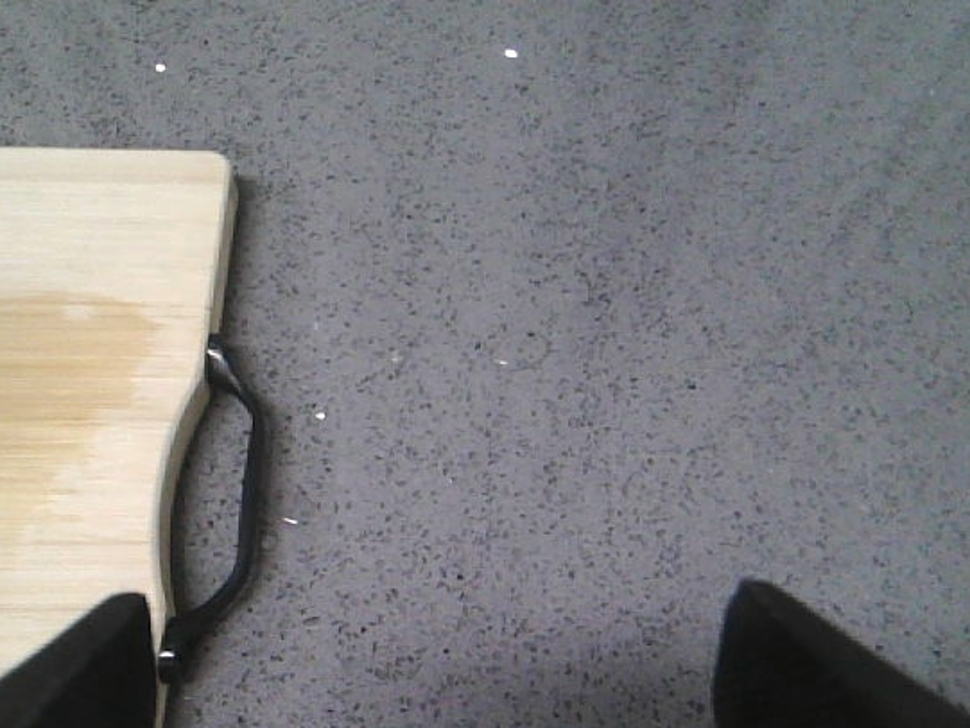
Q: To center the gripper on the black loop handle, go left or right?
1. right 2. left
A: 2
Q: Relative to my fingertips, how far to the side is the board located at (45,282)?
1. right by 0.136 m 2. left by 0.136 m
A: 2
Q: Give the up/down error between the gripper's forward axis and the board, measured in the wrist camera view.
A: Up by 0.006 m
Q: How far is the board in front of your fingers, counting only the direction they point?
1. 0.201 m 2. 0.320 m 3. 0.507 m
A: 1
Q: Tell me whether the jaws would still fall short of the black loop handle once pushed 0.2 m along their axis.
1. No 2. Yes
A: 1
